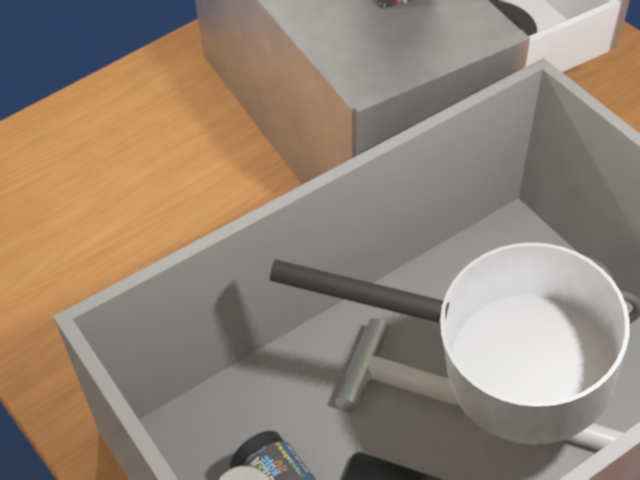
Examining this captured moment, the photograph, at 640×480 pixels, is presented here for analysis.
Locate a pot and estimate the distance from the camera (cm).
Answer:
[513,335], 105.1 cm

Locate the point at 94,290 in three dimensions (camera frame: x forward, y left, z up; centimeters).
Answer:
(124.4, 27.0, -6.0)

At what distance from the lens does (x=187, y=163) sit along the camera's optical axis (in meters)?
1.371

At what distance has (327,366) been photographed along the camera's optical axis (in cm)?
116.5

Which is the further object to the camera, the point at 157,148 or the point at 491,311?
the point at 157,148

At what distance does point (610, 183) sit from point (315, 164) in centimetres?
34.8

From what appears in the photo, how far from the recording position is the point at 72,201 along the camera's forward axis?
4.377 feet

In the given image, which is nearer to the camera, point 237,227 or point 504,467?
point 237,227

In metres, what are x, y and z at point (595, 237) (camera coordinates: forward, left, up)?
(1.211, -0.321, 0.003)

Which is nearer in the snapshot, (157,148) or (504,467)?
(504,467)

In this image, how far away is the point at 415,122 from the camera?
1.148 meters

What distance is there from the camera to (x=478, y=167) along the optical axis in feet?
3.952

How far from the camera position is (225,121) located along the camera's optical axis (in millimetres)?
1418

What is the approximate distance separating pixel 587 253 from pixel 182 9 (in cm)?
165.7

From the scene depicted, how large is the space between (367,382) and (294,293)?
4.96 inches

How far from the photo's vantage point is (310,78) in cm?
115.7

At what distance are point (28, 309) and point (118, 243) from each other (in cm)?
13.7

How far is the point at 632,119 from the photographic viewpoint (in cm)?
140.1
